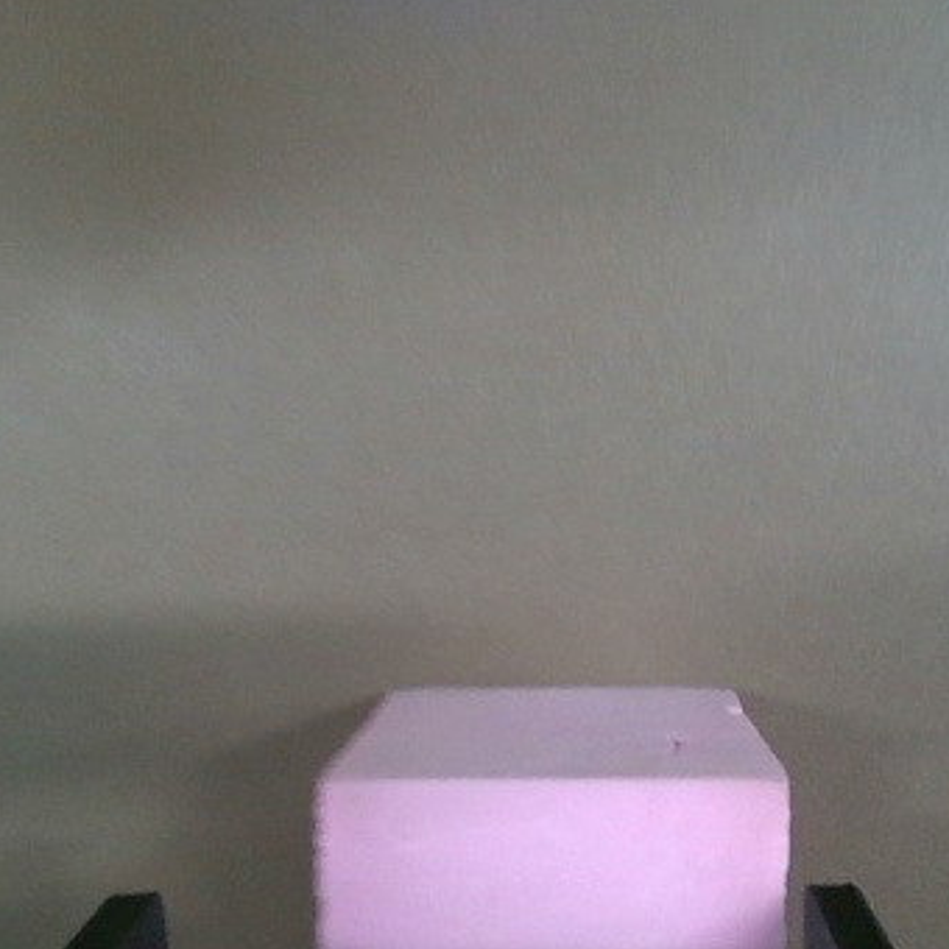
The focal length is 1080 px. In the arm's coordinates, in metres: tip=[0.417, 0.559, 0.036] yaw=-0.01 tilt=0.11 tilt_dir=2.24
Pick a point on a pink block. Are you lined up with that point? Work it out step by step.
Pink block: pixel (551, 866)
Going straight down, the gripper lands at: (491, 902)
Error right in the image ≈ 0.011 m
Error up in the image ≈ 0.016 m
Image right, in the arm's axes = (cos(yaw), sin(yaw)) = (cos(-0.01), sin(-0.01)) = (1.000, -0.010)
Image up, in the arm's axes = (-sin(yaw), cos(yaw)) = (0.010, 1.000)
Move = error right × image right + error up × image up = 0.011 × (1.000, -0.010) + 0.016 × (0.010, 1.000) = (0.011, 0.016) m
New position = tip + move = (0.417, 0.559) + (0.011, 0.016) = (0.428, 0.575) m
Length of the move = √(0.011² + 0.016²) = 0.019 m
Lined up (within 0.02 m)? 0.019 < 0.02, so yes
